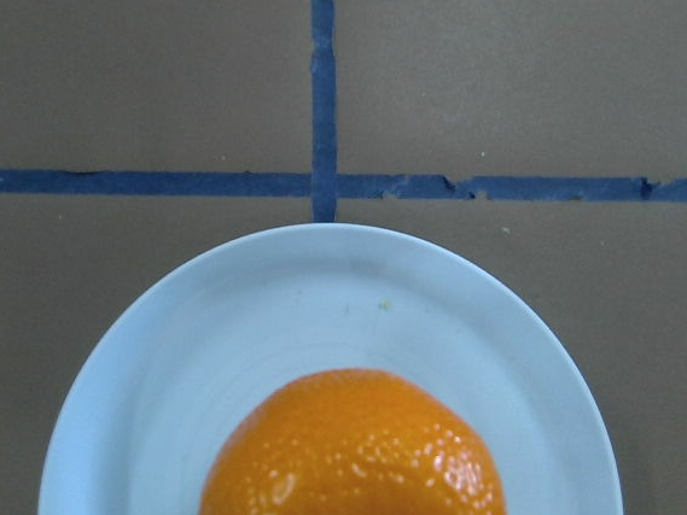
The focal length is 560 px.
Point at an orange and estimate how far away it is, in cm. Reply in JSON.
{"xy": [356, 456], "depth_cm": 15.1}
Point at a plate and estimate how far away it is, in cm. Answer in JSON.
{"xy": [275, 311], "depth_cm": 20.3}
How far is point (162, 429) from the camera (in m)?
0.198
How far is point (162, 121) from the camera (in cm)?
22.2
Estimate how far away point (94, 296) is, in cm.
21.0
